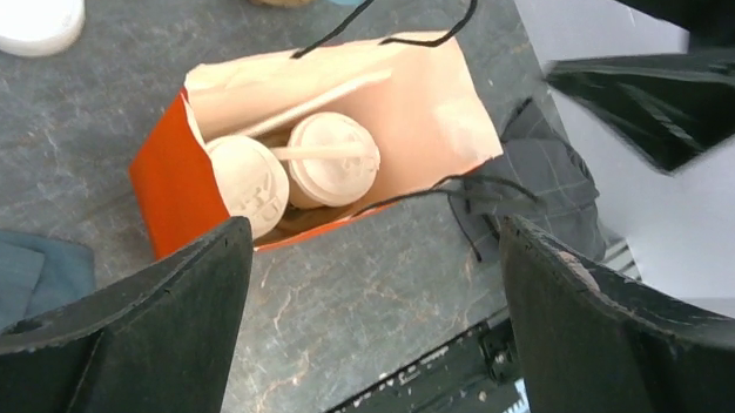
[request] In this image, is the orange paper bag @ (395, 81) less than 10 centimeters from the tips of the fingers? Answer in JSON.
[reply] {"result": false}
